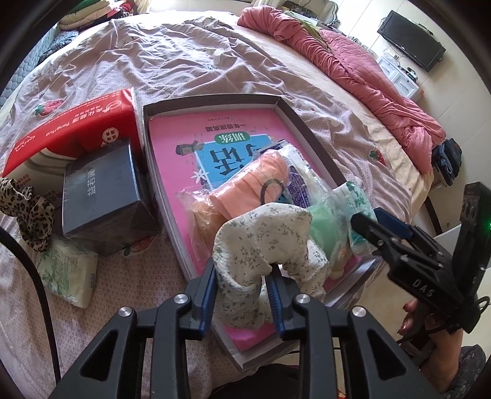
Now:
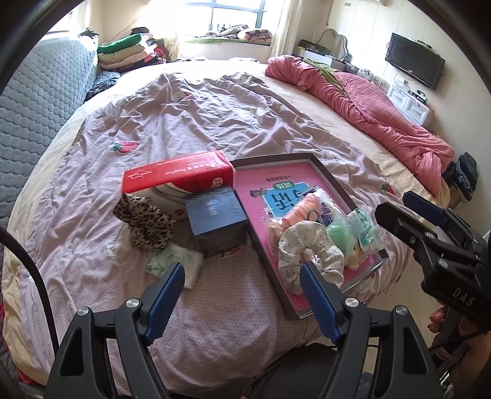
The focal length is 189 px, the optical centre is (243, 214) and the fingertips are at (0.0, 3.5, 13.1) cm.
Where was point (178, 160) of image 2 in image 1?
[70, 112]
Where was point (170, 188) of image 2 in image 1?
[47, 156]
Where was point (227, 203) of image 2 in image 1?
[115, 172]
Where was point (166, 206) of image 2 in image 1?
[50, 183]
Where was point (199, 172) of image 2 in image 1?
[83, 124]
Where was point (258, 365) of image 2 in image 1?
out of view
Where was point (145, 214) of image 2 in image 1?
[15, 204]
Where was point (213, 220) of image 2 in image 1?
[90, 204]
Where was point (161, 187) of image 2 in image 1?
[36, 157]
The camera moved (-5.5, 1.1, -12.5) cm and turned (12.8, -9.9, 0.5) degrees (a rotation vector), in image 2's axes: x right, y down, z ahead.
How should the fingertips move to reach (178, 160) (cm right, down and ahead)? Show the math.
In image 1: (70, 112)
Lens distortion: too large to triangulate
Estimated depth ≈ 28.4 cm
Right of the camera ≈ -10.5 cm
Down from the camera ≈ -8.7 cm
Offset = (right, down, depth) − fingertips = (-10.5, -8.7, 28.4) − (0.0, 3.5, 13.1) = (-10.5, -12.2, 15.3) cm
Is that point where the fingertips would close? no
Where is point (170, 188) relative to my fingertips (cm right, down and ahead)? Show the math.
In image 1: (47, 156)
Lens distortion: too large to triangulate
Estimated depth ≈ 25.6 cm
Right of the camera ≈ -10.5 cm
Down from the camera ≈ -3.8 cm
Offset = (right, down, depth) − fingertips = (-10.5, -3.8, 25.6) − (0.0, 3.5, 13.1) = (-10.5, -7.3, 12.5) cm
Is that point where the fingertips would close? no
